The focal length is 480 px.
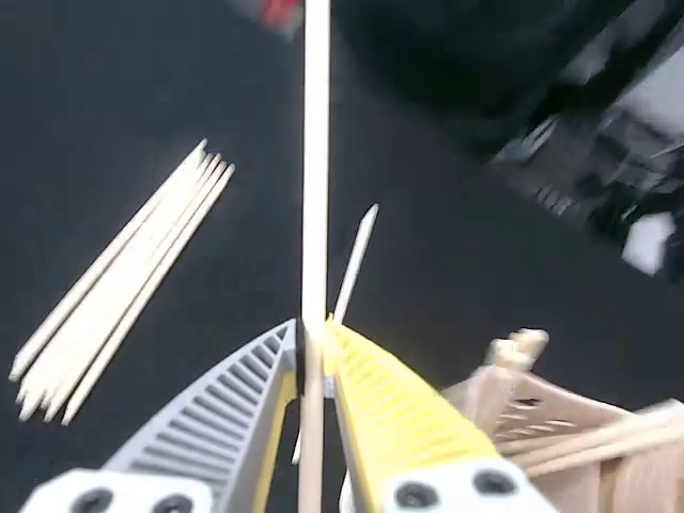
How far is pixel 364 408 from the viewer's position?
0.099 metres

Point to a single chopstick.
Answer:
[316, 161]

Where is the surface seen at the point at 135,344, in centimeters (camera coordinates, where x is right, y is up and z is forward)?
(-12.8, -6.2, 31.8)

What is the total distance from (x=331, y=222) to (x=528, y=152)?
120.5 cm

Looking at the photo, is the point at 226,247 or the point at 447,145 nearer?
the point at 226,247

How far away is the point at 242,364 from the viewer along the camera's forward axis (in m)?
0.110

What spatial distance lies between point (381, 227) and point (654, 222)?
4.047 feet

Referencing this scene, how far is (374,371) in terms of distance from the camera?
0.365ft

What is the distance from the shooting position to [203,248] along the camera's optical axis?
356 mm

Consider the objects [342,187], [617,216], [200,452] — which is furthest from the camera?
[617,216]

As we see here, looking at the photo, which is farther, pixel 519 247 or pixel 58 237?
pixel 519 247

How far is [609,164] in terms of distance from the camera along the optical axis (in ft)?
4.856

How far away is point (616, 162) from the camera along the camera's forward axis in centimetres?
148.8

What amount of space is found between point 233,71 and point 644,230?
1.293m

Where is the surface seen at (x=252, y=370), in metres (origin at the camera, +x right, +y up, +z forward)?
(-0.018, -0.027, 0.111)

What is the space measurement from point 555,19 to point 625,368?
1.538ft

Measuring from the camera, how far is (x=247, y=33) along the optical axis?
444 millimetres

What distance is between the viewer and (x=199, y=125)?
1.297ft
